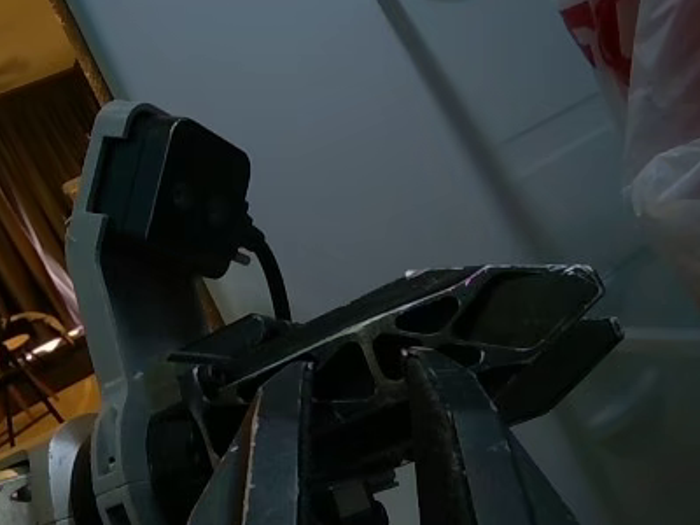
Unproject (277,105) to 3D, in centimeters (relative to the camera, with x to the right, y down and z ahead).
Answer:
(-3.0, -6.3, 28.1)

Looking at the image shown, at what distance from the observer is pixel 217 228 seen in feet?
0.657

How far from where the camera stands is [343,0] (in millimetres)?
297

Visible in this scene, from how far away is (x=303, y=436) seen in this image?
0.085 m

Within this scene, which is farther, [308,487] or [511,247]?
[511,247]

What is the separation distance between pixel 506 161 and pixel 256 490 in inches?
10.51

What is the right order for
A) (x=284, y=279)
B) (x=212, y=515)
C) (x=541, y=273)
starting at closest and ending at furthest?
(x=212, y=515) < (x=541, y=273) < (x=284, y=279)

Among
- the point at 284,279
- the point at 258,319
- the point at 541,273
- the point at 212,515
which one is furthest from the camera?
the point at 284,279

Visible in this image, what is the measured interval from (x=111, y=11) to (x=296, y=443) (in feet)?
0.748

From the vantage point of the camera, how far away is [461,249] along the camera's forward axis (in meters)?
0.309

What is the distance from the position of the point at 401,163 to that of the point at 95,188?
14.8 cm

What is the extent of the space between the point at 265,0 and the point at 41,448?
0.635 feet

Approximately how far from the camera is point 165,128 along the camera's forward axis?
0.609 ft

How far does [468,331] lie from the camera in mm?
118

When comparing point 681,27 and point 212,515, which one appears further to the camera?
point 681,27

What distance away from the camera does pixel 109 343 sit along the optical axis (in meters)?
0.177

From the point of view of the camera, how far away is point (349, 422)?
0.131m

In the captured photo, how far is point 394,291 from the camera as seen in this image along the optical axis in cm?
12.4

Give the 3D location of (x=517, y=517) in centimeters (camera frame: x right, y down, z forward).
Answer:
(1.7, 2.7, 7.4)

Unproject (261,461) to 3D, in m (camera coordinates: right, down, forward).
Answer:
(-0.010, 0.023, 0.081)

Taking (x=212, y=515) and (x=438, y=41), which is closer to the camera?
(x=212, y=515)

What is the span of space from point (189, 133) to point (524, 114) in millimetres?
187

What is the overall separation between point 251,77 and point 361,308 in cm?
17.9
